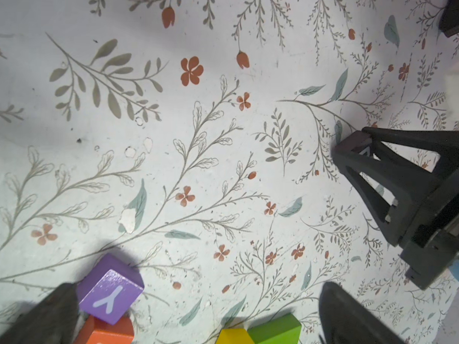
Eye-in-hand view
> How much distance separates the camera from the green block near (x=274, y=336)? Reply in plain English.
I'd say 245 mm.
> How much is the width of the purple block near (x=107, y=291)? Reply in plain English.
It's about 33 mm across.
